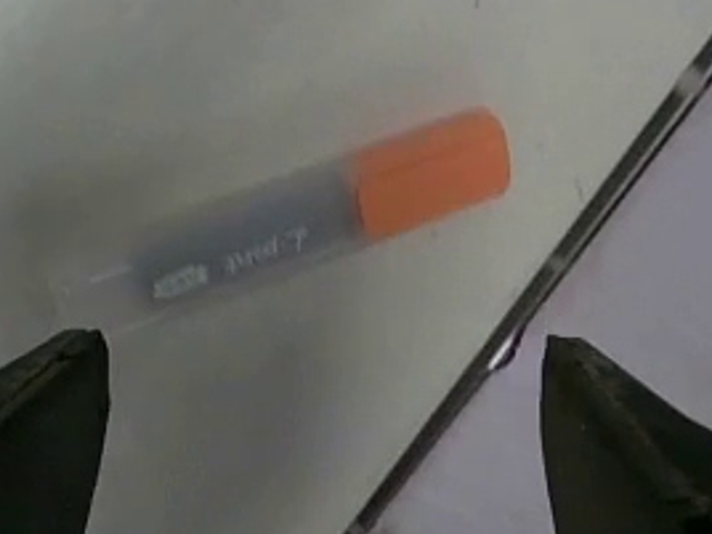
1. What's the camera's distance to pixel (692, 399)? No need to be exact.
I'd estimate 34 cm.
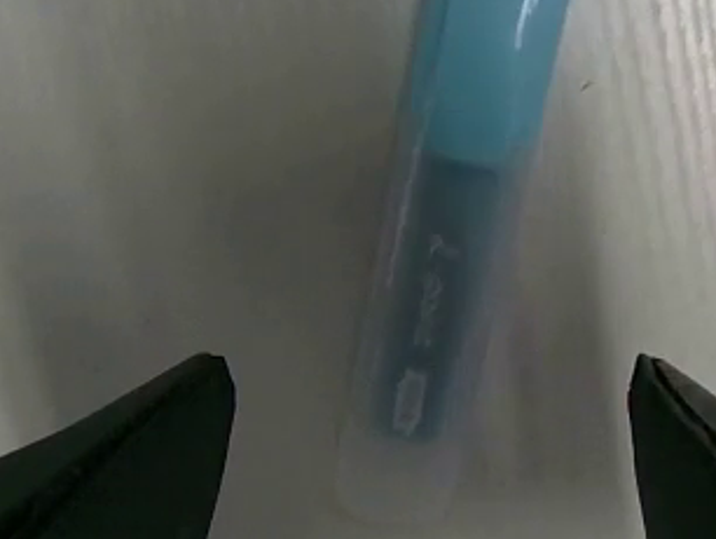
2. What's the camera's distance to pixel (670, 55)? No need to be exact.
I'd estimate 16 cm.
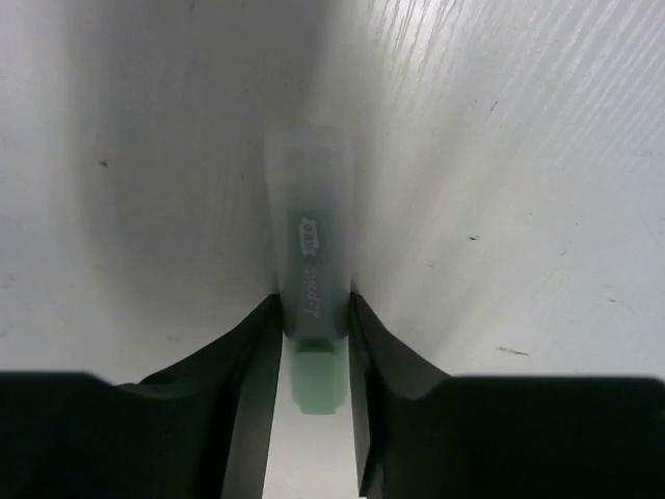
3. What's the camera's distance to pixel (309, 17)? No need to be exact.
I'd estimate 9 cm.
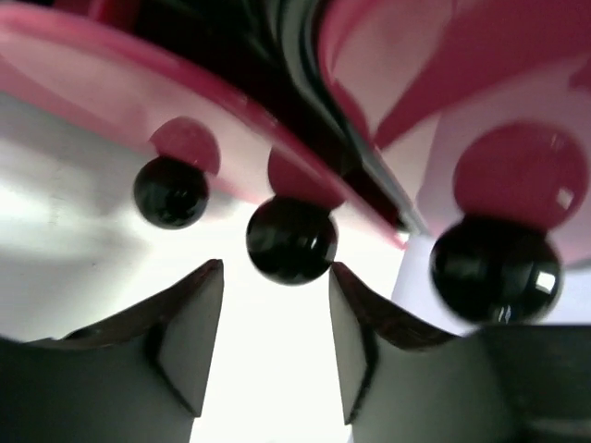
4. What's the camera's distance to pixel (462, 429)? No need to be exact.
I'd estimate 4 cm.
